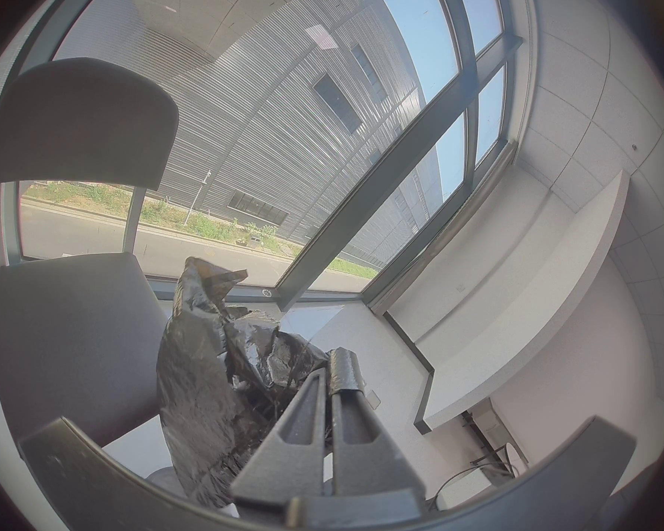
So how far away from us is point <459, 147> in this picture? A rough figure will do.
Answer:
Around 58 in.
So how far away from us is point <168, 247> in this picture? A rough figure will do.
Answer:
Around 26 in.
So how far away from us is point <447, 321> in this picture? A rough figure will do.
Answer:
Around 89 in.
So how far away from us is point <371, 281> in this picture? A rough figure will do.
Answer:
Around 98 in.
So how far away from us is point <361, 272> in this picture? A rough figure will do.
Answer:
Around 82 in.
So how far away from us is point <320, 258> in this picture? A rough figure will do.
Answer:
Around 46 in.
